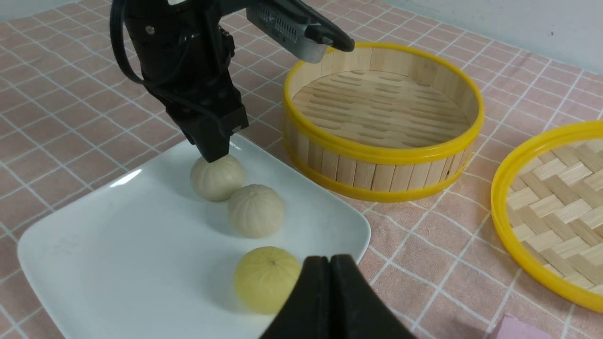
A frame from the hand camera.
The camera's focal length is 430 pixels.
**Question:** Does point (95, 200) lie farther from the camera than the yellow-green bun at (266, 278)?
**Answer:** yes

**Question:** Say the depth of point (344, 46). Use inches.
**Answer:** I'd estimate 11.8 in.

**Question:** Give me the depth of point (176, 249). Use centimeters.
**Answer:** About 39.0 cm.

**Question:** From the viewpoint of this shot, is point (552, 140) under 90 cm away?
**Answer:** yes

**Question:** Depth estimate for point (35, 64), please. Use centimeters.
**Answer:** Depth: 62.6 cm.

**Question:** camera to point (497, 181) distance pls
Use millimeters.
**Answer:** Point (497, 181) sits about 455 mm away.

